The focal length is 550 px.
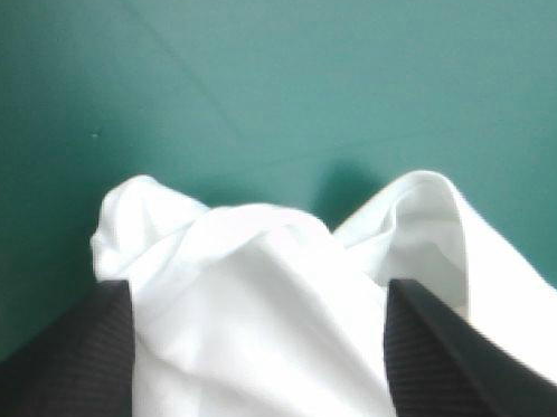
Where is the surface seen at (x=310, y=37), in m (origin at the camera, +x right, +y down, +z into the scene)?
(0.011, -0.058, 0.185)

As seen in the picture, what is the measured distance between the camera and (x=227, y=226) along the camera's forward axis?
0.168 m

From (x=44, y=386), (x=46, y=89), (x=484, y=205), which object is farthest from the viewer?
(x=484, y=205)

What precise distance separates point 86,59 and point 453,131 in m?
0.131

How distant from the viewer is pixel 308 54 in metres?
0.186

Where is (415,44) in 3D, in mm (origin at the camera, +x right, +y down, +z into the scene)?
(49, -59, 196)

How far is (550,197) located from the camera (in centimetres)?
22.3

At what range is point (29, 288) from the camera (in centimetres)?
17.4

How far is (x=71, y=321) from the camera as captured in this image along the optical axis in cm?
9.6

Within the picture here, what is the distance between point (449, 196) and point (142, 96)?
10.5 centimetres

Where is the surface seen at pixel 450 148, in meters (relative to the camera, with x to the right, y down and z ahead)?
(0.063, -0.023, 0.207)

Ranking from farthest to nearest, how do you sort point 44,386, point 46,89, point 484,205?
point 484,205 → point 46,89 → point 44,386

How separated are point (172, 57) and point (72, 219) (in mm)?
61

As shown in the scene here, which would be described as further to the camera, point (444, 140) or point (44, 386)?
point (444, 140)

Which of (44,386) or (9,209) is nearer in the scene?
(44,386)

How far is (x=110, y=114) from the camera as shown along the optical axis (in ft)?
0.564

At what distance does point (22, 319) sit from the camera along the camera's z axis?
0.175m

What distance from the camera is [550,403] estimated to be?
0.250 ft

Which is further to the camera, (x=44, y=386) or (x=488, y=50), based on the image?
(x=488, y=50)

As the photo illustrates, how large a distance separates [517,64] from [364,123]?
6.5cm

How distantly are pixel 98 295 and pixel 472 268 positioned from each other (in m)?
0.125

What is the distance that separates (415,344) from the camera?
0.337 ft

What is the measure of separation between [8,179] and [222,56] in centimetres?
7.7
